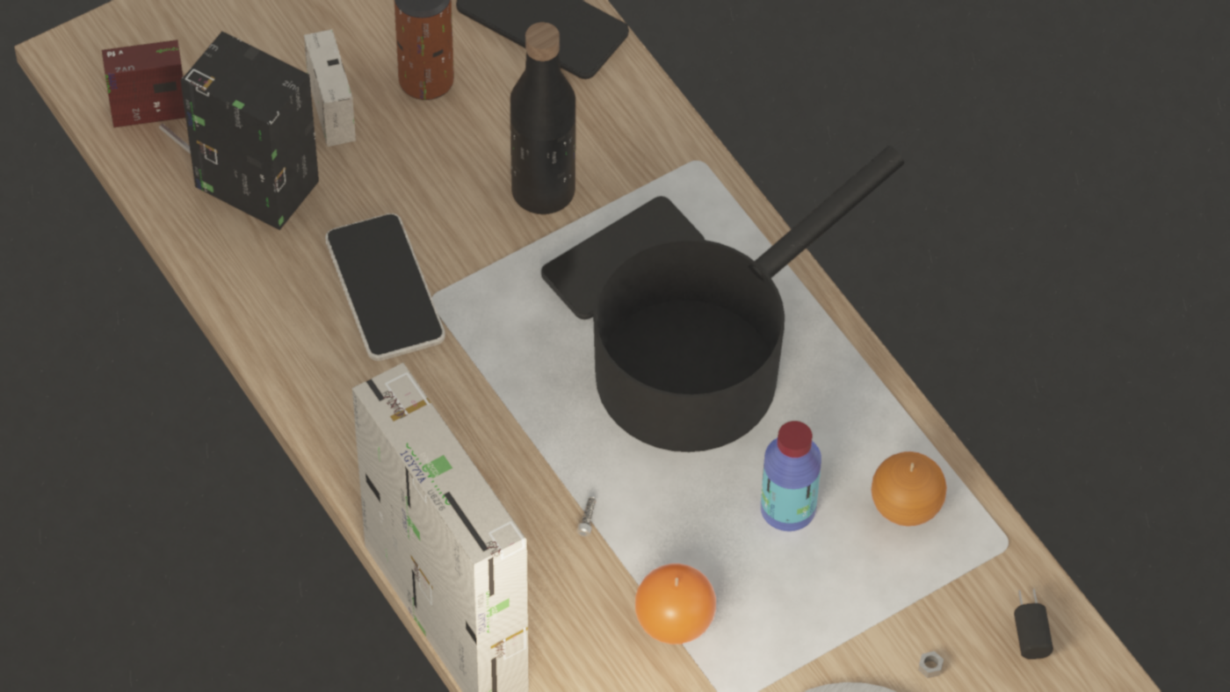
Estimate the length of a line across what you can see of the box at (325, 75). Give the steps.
Actual size: about 10.6 cm
Opposite edges: (314, 34), (345, 143)
Size in the image = sqrt((345 - 314)^2 + (143 - 34)^2) = 113 px
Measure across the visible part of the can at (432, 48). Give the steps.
Actual size: about 5.2 cm
Opposite edges: (397, 50), (452, 48)
Size in the image = sqrt((452 - 397)^2 + (50 - 48)^2) = 55 px
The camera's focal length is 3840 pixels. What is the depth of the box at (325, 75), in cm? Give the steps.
Depth = focal length * actual size / size in the image = 3840 * 10.6 / 113 = 360.2 cm
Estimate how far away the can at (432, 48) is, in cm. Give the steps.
Depth = focal length * actual size / size in the image = 3840 * 5.2 / 55 = 363.1 cm
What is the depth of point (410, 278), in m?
3.526
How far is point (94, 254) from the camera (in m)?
4.663
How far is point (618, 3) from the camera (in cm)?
488.7
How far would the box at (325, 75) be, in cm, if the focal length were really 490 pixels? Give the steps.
Depth = focal length * actual size / size in the image = 490 * 10.6 / 113 = 46.0 cm
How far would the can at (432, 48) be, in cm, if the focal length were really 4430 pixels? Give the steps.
Depth = focal length * actual size / size in the image = 4430 * 5.2 / 55 = 418.8 cm
